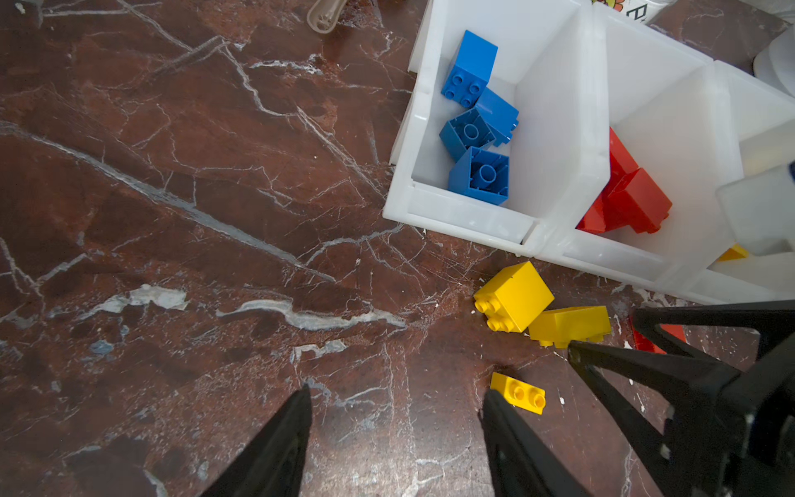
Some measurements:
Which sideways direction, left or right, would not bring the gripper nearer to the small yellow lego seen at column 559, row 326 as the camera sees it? left
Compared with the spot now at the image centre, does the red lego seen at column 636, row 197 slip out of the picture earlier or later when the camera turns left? earlier
